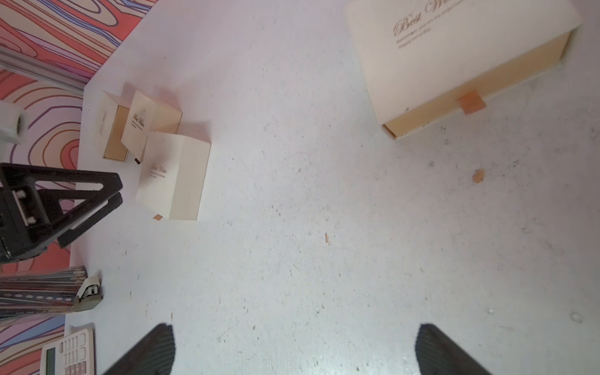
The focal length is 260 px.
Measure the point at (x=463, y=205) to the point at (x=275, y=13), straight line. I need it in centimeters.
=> 25.6 cm
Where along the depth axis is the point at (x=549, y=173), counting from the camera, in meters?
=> 0.143 m
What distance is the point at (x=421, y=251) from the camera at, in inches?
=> 6.8 in
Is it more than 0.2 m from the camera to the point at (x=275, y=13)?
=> yes
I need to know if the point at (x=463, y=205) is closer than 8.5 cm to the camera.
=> no
